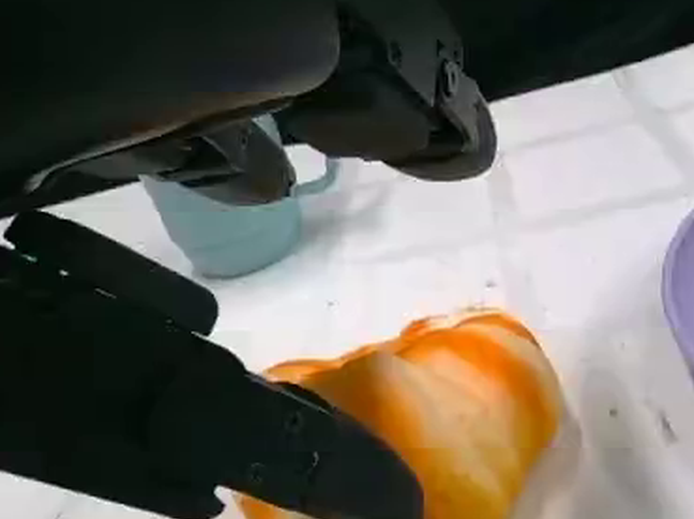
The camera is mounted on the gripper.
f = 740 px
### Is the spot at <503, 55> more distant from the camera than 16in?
Yes

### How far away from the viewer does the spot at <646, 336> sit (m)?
0.259m

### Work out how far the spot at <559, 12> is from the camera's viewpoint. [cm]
61.8cm

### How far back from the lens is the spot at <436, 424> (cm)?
18.6cm

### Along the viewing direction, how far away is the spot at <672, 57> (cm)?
47.3cm

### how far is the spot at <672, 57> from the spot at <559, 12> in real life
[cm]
16.7cm

